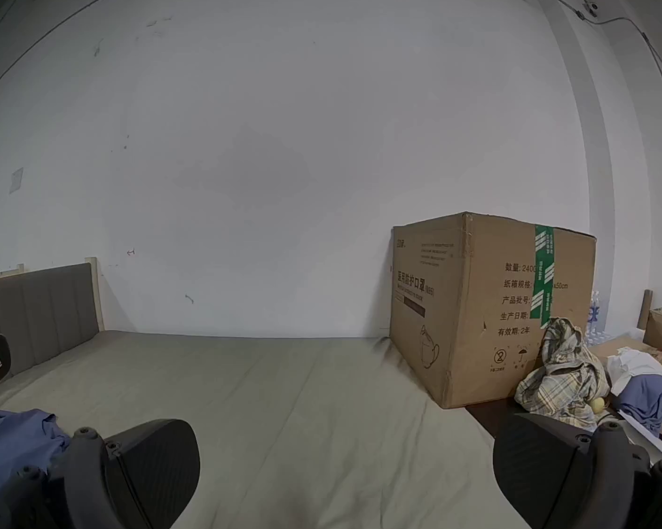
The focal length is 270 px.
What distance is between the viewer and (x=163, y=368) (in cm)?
75.3

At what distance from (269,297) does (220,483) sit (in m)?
0.841

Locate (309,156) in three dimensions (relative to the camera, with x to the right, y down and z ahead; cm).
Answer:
(-9.7, -47.0, 110.4)

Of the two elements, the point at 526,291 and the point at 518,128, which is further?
the point at 518,128

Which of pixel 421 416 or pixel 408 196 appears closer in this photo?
pixel 421 416

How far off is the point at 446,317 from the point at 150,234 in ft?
4.191

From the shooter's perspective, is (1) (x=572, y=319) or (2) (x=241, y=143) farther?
(2) (x=241, y=143)

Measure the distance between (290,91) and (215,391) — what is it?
4.045 feet

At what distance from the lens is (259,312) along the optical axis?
114.3cm

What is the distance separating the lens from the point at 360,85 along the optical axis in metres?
1.083

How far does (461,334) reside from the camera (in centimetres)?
56.7

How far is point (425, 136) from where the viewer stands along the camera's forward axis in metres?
1.112

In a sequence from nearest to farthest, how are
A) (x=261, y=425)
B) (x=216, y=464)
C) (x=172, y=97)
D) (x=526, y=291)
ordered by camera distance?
(x=216, y=464), (x=261, y=425), (x=526, y=291), (x=172, y=97)

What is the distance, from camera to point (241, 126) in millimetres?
1079

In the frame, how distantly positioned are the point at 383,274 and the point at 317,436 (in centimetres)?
78.9

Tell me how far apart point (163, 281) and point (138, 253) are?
20.0cm

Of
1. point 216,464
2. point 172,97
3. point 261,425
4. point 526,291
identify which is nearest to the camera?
point 216,464

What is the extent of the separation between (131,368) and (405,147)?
141.1 cm

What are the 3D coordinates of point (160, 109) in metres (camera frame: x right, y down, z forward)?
(-0.871, -0.801, 1.045)

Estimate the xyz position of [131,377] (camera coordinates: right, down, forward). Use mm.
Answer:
(-651, 344, 655)

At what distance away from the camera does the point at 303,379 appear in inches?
29.66

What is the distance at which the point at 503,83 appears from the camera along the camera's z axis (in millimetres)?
1091

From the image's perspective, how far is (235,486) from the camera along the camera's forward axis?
0.333 metres
